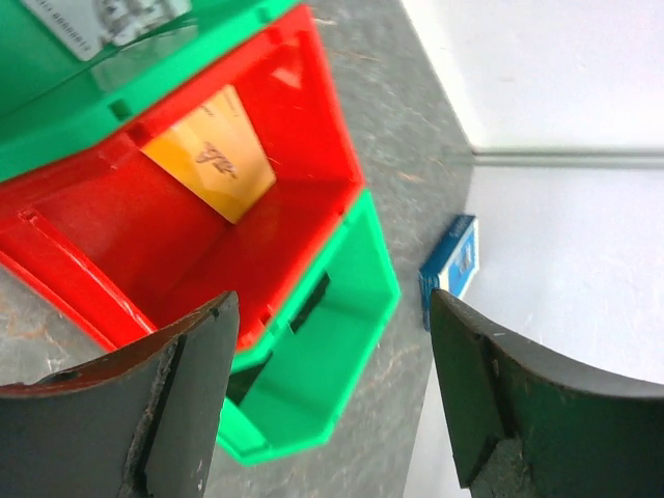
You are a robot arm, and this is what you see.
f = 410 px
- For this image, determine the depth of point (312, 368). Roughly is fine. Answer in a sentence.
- The camera is separated from point (312, 368) by 32 cm.
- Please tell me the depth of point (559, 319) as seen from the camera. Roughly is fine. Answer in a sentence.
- The distance between the lens and point (559, 319) is 67 cm.
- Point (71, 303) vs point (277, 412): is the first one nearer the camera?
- yes
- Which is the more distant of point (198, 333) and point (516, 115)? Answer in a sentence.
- Between point (198, 333) and point (516, 115), the one lying at greater depth is point (516, 115).
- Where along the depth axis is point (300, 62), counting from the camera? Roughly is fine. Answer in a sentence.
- Point (300, 62) has a depth from the camera of 23 cm.
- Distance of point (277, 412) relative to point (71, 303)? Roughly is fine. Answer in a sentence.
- The segment joining point (71, 303) and point (277, 412) has a length of 18 cm.
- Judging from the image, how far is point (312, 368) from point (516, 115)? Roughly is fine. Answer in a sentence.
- The straight-line distance between point (312, 368) and point (516, 115) is 56 cm.
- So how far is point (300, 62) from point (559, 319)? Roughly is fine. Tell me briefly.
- Straight-line distance, point (300, 62) to point (559, 319): 63 cm.
